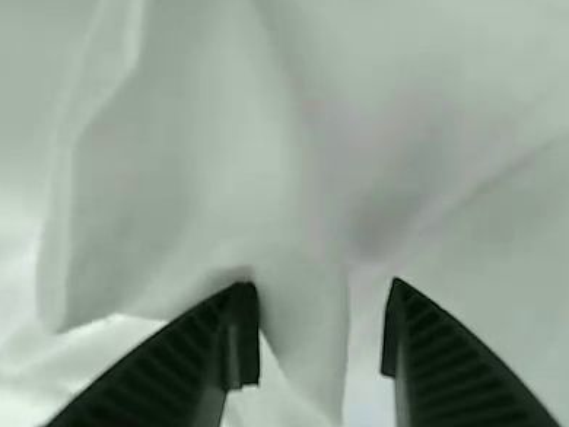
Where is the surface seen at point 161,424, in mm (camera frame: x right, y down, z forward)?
(-21, 35, 112)

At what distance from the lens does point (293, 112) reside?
0.147 metres

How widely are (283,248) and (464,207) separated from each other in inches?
1.89

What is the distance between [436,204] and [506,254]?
26mm

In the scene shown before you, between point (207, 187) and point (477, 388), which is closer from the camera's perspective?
point (477, 388)

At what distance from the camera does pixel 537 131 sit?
159 millimetres

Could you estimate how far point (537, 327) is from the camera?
163 millimetres

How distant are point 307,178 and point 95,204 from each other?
49 millimetres

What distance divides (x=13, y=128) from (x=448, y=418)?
4.15 inches

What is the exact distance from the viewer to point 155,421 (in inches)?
4.44

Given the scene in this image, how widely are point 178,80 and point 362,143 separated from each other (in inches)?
1.78

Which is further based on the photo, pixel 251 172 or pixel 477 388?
pixel 251 172

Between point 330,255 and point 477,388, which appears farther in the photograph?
point 330,255

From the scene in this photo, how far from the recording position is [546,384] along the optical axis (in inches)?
6.77

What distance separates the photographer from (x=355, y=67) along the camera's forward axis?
14.6 centimetres

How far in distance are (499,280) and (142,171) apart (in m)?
0.098

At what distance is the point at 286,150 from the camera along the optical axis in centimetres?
15.1

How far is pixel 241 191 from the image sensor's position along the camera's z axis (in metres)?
0.155

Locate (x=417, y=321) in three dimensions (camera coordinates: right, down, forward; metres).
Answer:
(0.028, 0.023, 0.138)

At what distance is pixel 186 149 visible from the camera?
0.148 m

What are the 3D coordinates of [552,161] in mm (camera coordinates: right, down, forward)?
(67, -13, 163)
